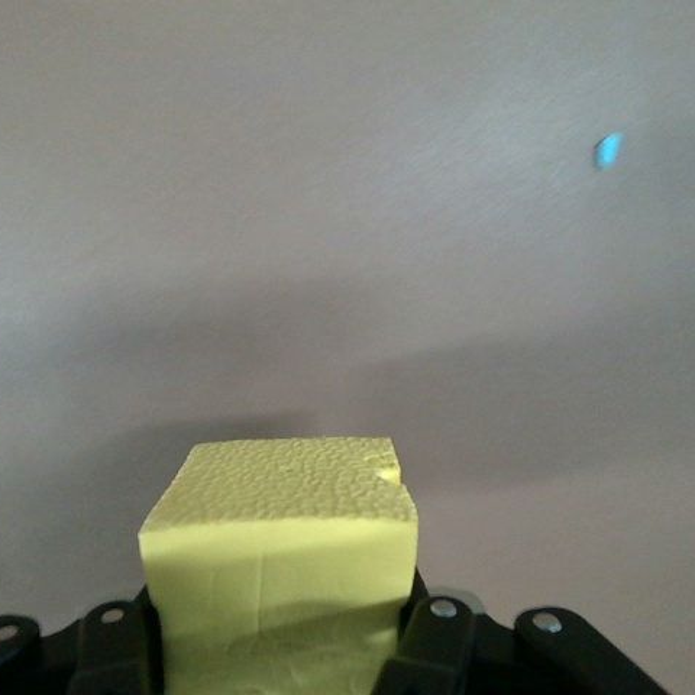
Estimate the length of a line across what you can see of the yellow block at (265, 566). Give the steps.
True size ≈ 5.6 cm
Endpoints: (144, 566), (414, 566)
Apparent size = 414 - 144 = 270 px
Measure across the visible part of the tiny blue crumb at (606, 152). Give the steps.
True size ≈ 1.5 cm
Endpoints: (602, 170), (611, 134)
Apparent size = √((611 - 602)² + (170 - 134)²) = 37 px
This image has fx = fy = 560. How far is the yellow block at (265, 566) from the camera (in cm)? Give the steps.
Depth = focal length · true size / apparent size = 560 · 5.6 / 270 = 11.6 cm
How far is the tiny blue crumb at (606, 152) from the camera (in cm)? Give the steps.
Depth = focal length · true size / apparent size = 560 · 1.5 / 37 = 22.7 cm
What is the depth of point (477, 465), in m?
0.262
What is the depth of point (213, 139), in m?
0.237
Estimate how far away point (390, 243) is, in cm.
24.4
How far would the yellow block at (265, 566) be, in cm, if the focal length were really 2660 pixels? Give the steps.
Depth = focal length · true size / apparent size = 2660 · 5.6 / 270 = 55.2 cm
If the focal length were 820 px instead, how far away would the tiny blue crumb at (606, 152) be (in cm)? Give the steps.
Depth = focal length · true size / apparent size = 820 · 1.5 / 37 = 33.2 cm
